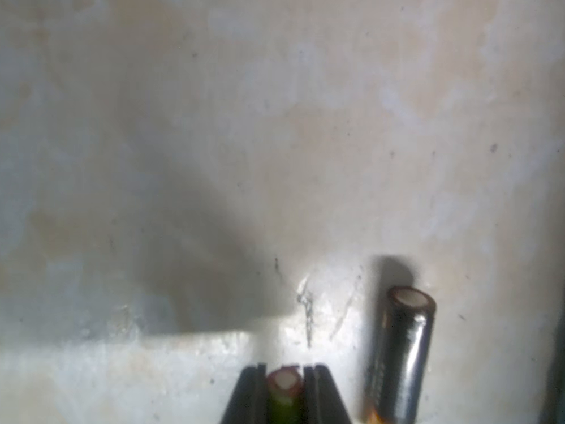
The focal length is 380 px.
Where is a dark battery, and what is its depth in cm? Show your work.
Location: (400, 359)
Endpoints: (371, 372), (422, 381)
Apparent size = √((422 - 371)² + (381 - 372)²) = 52 px
True size ≈ 1.4 cm
Distance = focal length · true size / apparent size = 380 · 1.4 / 52 = 10.2 cm
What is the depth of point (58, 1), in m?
0.087
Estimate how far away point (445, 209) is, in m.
0.112
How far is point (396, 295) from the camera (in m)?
0.109
